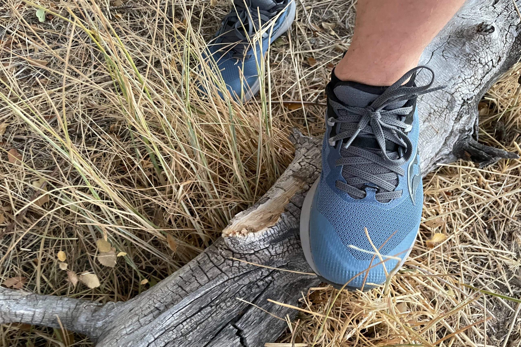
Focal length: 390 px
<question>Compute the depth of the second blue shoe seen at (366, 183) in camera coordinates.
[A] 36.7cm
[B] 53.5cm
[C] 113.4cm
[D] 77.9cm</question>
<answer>A</answer>
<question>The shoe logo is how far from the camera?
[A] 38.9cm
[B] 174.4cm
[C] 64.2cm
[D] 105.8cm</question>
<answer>A</answer>
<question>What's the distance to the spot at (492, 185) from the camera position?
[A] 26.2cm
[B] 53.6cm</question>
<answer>B</answer>
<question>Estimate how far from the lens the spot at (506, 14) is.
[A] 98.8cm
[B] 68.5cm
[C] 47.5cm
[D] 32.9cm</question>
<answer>C</answer>
